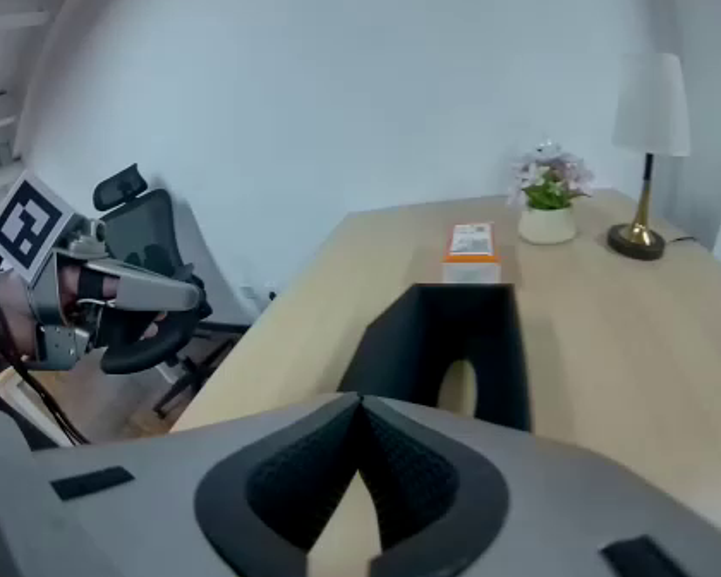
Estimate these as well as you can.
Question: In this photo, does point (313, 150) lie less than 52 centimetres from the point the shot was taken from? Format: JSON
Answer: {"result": false}

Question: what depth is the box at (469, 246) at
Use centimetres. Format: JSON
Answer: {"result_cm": 40}

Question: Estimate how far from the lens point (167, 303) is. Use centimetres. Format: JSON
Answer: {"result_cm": 17}

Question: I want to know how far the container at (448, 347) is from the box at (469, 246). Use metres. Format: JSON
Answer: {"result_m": 0.17}

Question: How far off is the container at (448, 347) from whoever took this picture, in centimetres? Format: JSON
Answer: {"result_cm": 33}

